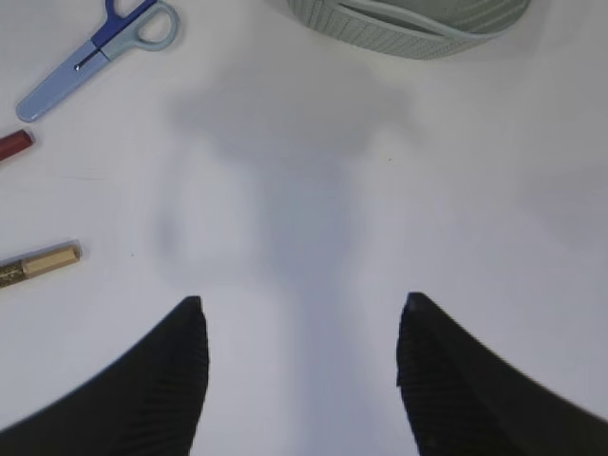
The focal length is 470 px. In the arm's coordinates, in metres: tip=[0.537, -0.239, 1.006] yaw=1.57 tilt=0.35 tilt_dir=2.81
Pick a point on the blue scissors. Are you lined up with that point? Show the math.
Blue scissors: at (100, 52)
Going straight down, the gripper lands at: (260, 216)
Gap right in the image ~ -0.103 m
Gap up in the image ~ 0.110 m
Image right, in the arm's axes = (cos(yaw), sin(yaw)) = (cos(1.57), sin(1.57)) = (0.001, 1.000)
Image up, in the arm's axes = (-sin(yaw), cos(yaw)) = (-1.000, 0.001)
Move = gap right * image right + gap up * image up = -0.103 * (0.001, 1.000) + 0.110 * (-1.000, 0.001) = (-0.110, -0.103) m
New position = tip + move = (0.537, -0.239) + (-0.110, -0.103) = (0.427, -0.342) m
Length of the move = sqrt((-0.110)**2 + (-0.103)**2) = 0.151 m
Lined up (within 0.02 m)? 0.151 >= 0.02, so no
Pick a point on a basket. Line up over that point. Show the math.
Basket: at (418, 28)
Going straight down, the gripper lands at: (260, 216)
Gap right in the image ~ 0.086 m
Gap up in the image ~ 0.112 m
Image right, in the arm's axes = (cos(yaw), sin(yaw)) = (cos(1.57), sin(1.57)) = (0.001, 1.000)
Image up, in the arm's axes = (-sin(yaw), cos(yaw)) = (-1.000, 0.001)
Move = gap right * image right + gap up * image up = 0.086 * (0.001, 1.000) + 0.112 * (-1.000, 0.001) = (-0.112, 0.086) m
New position = tip + move = (0.537, -0.239) + (-0.112, 0.086) = (0.425, -0.153) m
Length of the move = sqrt((-0.112)**2 + 0.086**2) = 0.141 m
Lined up already (within 0.02 m)? 0.141 >= 0.02, so no
